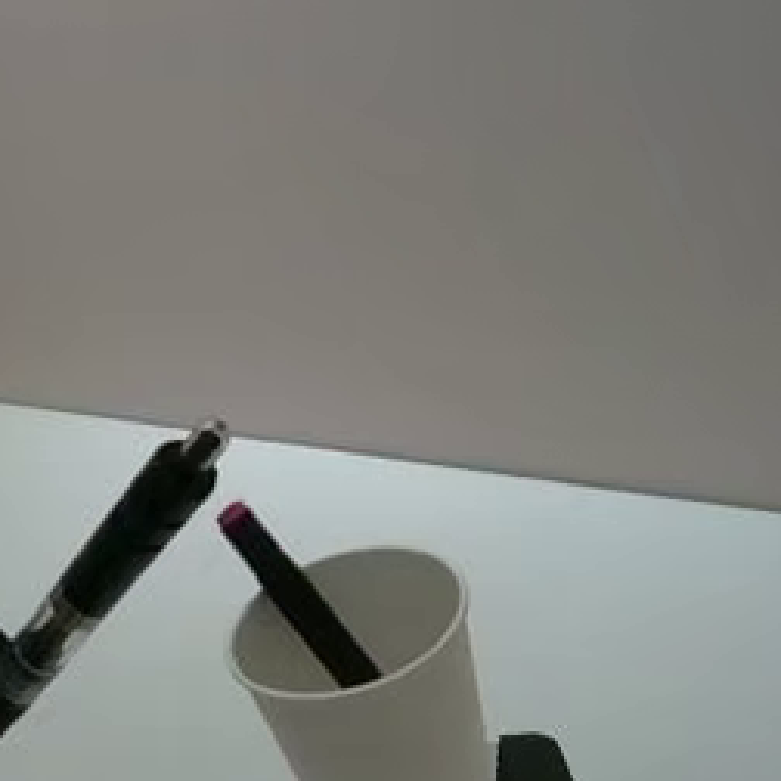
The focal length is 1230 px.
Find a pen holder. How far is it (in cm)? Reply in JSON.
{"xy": [392, 760], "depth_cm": 41.8}
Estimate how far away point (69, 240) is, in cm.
87.3
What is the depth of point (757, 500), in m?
0.598
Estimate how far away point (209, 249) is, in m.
0.773
